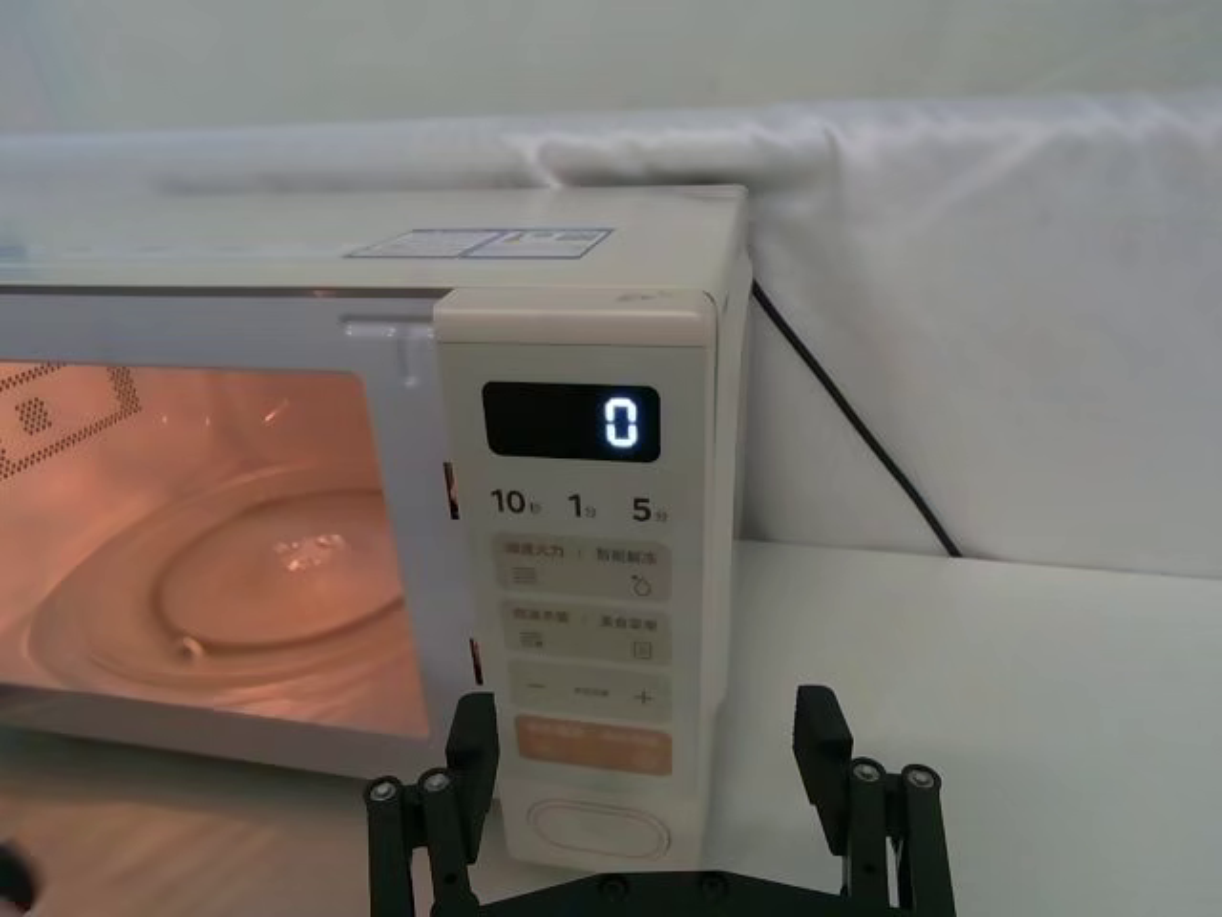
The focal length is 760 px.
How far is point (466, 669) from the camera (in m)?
0.274
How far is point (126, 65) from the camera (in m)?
0.600
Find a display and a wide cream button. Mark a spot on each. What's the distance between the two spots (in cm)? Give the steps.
Display: at (569, 419), depth ≈ 22.0 cm
Wide cream button: at (596, 828), depth ≈ 29.9 cm
Gap across the image ≈ 15.8 cm
Depth gap = 29.9 - 22.0 = 7.9 cm
Total distance = sqrt(gap across the image^2 + depth gap^2) = sqrt(15.8^2 + 7.9^2) = 17.7 cm
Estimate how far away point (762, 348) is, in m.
0.497
